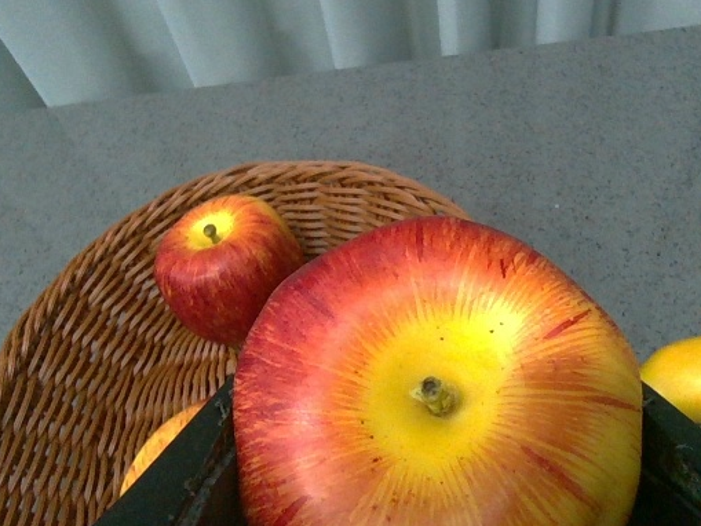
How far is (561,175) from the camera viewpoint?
1.188 feet

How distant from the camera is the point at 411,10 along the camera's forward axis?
0.498 metres

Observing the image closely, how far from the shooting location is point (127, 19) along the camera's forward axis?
547mm

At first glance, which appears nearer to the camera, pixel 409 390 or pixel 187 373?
pixel 409 390

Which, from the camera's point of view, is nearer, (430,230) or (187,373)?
(430,230)

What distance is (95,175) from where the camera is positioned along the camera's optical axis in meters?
0.474

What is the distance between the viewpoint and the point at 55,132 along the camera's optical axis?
543mm

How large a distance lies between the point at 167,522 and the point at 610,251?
303 mm

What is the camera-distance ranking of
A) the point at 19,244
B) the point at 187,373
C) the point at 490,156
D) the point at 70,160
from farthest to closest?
the point at 70,160
the point at 19,244
the point at 490,156
the point at 187,373

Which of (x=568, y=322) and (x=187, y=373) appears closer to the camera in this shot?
(x=568, y=322)

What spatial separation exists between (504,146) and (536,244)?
0.099 m

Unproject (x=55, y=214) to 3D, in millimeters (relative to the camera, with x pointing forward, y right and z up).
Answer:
(447, -237, 39)

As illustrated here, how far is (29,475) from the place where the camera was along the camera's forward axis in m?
0.244

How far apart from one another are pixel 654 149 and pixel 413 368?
0.361 meters

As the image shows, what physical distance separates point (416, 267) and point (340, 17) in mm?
452

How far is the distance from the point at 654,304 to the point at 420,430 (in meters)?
0.261

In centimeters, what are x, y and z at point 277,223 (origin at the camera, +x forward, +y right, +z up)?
(26.7, -3.5, 1.9)

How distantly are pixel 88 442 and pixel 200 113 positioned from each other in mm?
331

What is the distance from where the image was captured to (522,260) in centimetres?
8.1

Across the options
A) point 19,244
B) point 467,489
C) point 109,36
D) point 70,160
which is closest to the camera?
point 467,489

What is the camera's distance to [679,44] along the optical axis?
44.3 centimetres

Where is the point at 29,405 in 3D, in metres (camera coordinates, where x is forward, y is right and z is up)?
(0.257, -0.148, -0.066)

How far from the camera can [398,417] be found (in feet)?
0.240
